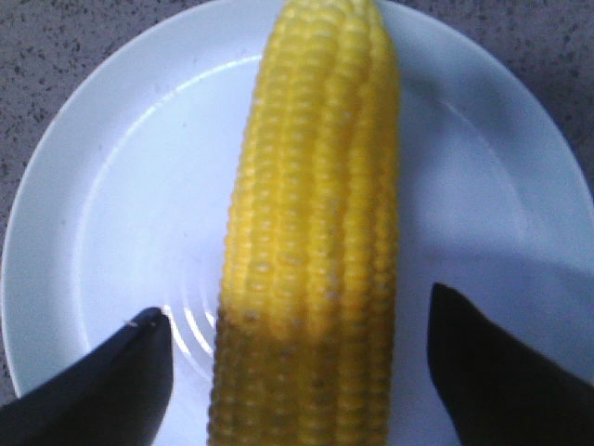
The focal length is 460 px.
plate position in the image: (112, 214)
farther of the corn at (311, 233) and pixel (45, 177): pixel (45, 177)
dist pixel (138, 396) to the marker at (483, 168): not in frame
